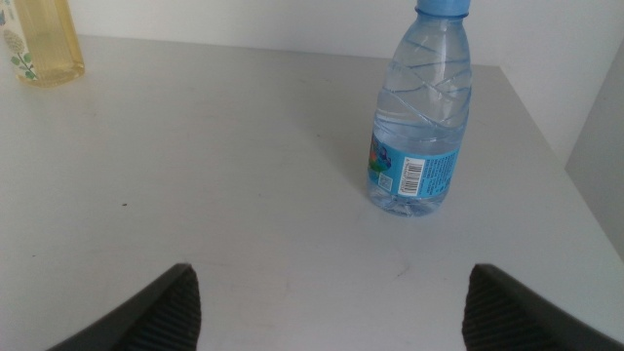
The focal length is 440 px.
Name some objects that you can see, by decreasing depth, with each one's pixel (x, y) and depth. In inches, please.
- yellow liquid bottle: [40, 37]; 18.6 in
- clear plastic water bottle: [421, 115]; 11.2 in

